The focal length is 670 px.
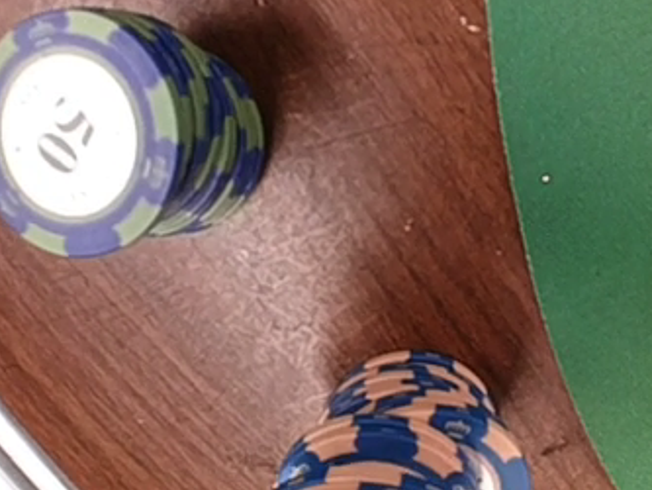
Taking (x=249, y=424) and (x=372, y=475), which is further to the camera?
(x=249, y=424)

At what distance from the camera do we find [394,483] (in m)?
0.087

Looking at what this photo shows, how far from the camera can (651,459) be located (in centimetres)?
14.5

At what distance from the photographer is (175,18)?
0.133 meters

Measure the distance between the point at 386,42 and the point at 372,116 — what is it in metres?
0.015

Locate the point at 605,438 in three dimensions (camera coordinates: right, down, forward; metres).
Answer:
(0.066, 0.047, 0.145)

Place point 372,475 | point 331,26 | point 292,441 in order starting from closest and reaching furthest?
point 372,475, point 331,26, point 292,441

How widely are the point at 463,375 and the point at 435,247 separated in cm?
2.9

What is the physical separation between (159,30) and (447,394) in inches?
3.31

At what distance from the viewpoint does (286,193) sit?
0.141m

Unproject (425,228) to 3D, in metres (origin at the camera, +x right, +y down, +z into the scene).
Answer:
(0.021, -0.003, 0.138)

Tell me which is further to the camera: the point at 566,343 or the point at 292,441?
the point at 292,441

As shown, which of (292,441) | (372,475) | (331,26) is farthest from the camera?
(292,441)

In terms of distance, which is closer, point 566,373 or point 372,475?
point 372,475

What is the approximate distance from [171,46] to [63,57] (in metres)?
0.018

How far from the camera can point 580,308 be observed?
13.6 centimetres

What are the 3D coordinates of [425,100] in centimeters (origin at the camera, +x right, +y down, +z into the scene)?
(2.0, -2.9, 13.1)

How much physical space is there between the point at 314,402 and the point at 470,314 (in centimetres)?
4.3

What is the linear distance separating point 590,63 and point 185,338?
0.358ft

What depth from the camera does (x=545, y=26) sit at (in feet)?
0.395

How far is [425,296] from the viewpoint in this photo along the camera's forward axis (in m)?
0.143

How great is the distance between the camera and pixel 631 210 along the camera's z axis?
0.128 meters

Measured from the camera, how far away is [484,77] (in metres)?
0.127
